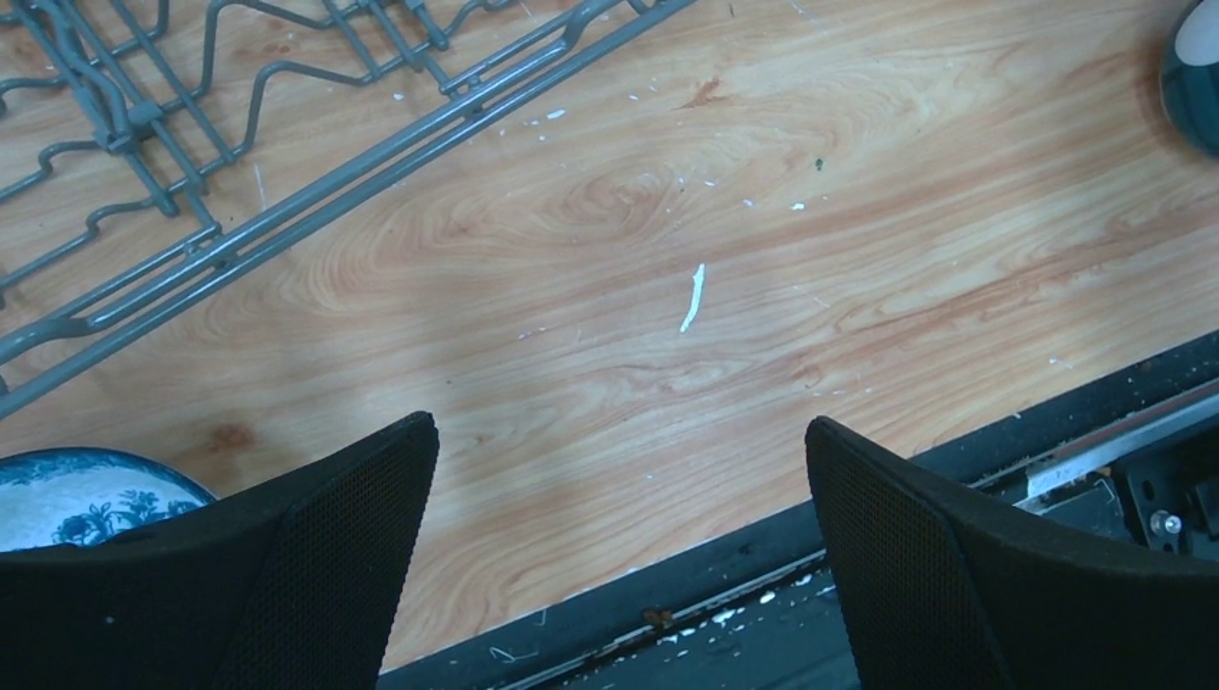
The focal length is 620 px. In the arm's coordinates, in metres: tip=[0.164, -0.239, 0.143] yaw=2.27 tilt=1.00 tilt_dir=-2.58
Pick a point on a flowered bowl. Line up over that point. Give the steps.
Flowered bowl: pixel (82, 495)
Going straight down, the gripper lands at: (561, 423)
Error right in the image ≈ -0.163 m
Error up in the image ≈ -0.026 m
Image right, in the arm's axes = (cos(yaw), sin(yaw)) = (cos(2.27), sin(2.27)) = (-0.644, 0.765)
Image up, in the arm's axes = (-sin(yaw), cos(yaw)) = (-0.765, -0.644)
Move = error right × image right + error up × image up = -0.163 × (-0.644, 0.765) + (-0.026) × (-0.765, -0.644) = (0.125, -0.108) m
New position = tip + move = (0.164, -0.239) + (0.125, -0.108) = (0.289, -0.347) m
Distance to move = √(0.125² + (-0.108)²) = 0.165 m
Lined up already (within 0.02 m)? 0.165 ≥ 0.02, so no
